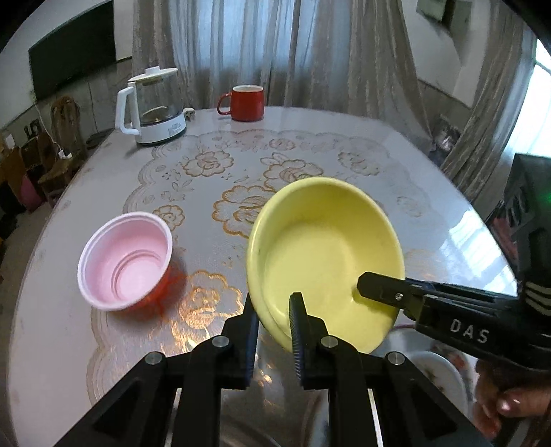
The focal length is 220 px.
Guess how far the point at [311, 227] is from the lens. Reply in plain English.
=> The point at [311, 227] has a depth from the camera of 0.169 metres.
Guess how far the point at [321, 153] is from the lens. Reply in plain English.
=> The point at [321, 153] has a depth from the camera of 0.447 metres.
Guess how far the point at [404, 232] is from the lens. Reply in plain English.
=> The point at [404, 232] has a depth from the camera of 0.312 metres.
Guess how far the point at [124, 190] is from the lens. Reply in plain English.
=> The point at [124, 190] has a depth from the camera of 0.321 metres.
